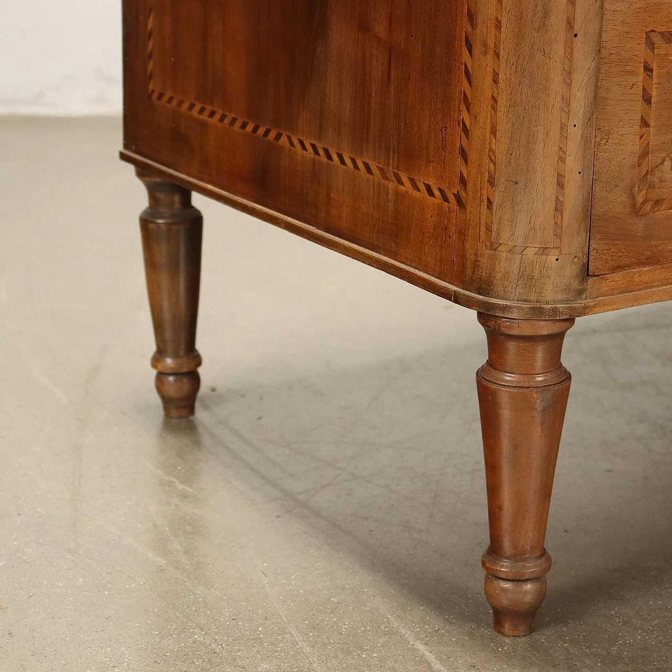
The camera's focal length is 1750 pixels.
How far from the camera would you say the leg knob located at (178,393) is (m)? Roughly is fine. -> The leg knob located at (178,393) sits 2.0 m from the camera.
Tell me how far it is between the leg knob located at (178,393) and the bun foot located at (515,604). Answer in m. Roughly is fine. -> Going straight from the leg knob located at (178,393) to the bun foot located at (515,604) covers 0.6 m.
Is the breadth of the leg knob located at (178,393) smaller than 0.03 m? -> no
